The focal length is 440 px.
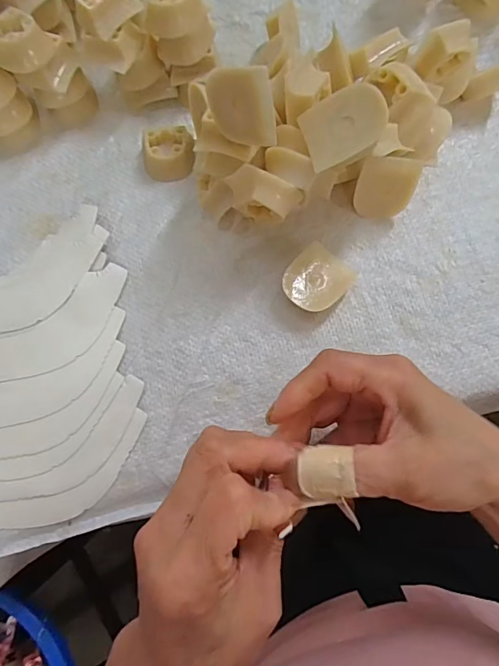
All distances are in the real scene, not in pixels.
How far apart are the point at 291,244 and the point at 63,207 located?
0.559ft

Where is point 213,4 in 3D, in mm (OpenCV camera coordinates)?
(-30, -275, 370)

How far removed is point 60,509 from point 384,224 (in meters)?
0.291

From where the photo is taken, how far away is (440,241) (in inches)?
12.57

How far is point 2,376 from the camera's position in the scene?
0.292 metres

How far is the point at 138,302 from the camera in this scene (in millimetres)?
309

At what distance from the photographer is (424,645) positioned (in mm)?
249

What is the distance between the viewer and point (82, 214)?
12.65 inches

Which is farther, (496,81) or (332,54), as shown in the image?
(496,81)

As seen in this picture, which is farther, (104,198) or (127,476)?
(104,198)

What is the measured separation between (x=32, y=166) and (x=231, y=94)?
0.183 m

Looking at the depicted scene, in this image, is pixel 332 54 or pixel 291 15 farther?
pixel 291 15

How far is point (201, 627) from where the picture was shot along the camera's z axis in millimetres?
166

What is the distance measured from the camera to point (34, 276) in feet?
1.014

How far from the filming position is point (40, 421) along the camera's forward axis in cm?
28.3

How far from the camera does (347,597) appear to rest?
0.317 m

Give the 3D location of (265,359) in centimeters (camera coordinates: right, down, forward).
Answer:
(1.1, 1.8, 29.7)

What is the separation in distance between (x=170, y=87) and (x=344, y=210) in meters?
0.165

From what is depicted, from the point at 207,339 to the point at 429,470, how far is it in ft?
0.535

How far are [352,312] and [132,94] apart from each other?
0.236 metres

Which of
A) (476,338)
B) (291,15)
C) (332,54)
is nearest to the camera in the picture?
(332,54)

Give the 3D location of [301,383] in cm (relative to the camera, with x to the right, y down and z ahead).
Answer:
(2.5, 2.4, 21.1)

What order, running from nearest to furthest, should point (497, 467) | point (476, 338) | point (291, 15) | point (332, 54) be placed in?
1. point (497, 467)
2. point (332, 54)
3. point (476, 338)
4. point (291, 15)
